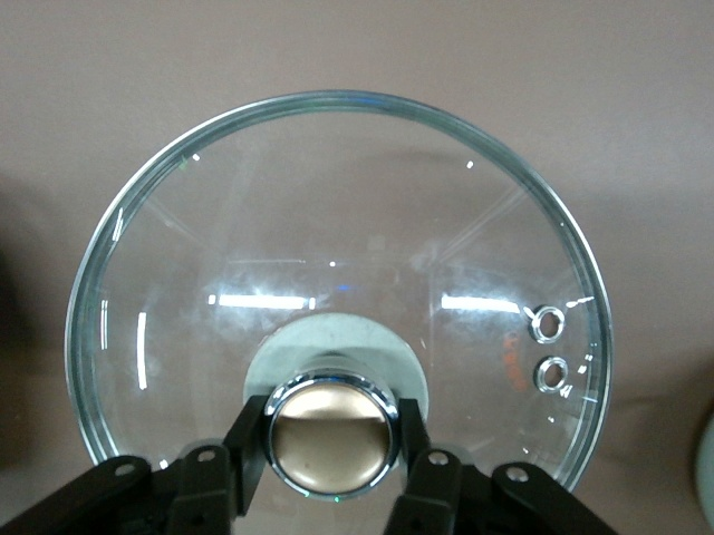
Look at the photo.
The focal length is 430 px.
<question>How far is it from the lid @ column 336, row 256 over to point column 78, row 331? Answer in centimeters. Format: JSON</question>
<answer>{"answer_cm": 13}</answer>
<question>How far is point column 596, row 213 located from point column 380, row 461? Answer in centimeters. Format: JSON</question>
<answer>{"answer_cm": 33}</answer>
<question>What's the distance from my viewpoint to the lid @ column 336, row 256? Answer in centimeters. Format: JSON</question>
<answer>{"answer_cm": 26}</answer>
